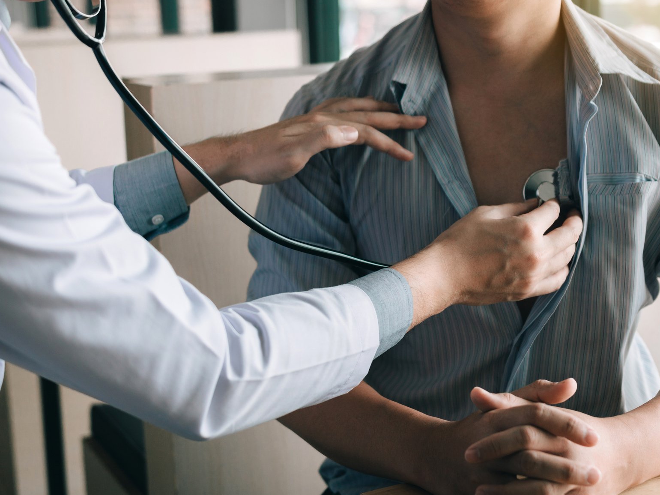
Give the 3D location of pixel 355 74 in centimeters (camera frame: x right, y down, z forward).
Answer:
(4, -28, 113)

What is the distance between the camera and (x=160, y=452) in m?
1.35

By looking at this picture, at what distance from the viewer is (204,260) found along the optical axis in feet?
4.42

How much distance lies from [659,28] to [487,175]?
79.9 inches

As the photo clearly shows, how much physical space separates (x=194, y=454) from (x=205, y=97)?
2.19 ft

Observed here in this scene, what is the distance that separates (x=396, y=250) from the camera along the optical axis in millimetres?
1077

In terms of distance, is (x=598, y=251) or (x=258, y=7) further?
(x=258, y=7)

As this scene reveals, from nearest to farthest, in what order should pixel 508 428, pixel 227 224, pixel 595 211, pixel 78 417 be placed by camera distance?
pixel 508 428
pixel 595 211
pixel 227 224
pixel 78 417

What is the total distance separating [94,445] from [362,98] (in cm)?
142

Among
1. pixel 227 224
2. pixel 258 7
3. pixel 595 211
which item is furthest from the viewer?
pixel 258 7

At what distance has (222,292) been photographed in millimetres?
1385

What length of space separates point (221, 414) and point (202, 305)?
0.11m

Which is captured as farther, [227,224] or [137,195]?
[227,224]

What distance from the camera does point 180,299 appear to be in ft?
2.19

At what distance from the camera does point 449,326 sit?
1.06 meters

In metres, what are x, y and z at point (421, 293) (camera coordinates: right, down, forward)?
(0.10, 0.05, 0.78)

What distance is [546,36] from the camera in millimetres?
1046

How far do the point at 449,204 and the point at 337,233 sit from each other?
179mm

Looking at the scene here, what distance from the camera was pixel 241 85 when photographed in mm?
1345

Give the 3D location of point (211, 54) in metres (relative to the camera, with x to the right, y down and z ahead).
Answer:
(-0.42, -0.69, 2.52)

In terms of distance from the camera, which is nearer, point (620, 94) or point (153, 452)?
point (620, 94)

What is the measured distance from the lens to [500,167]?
1051 mm

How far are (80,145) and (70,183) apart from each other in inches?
73.5
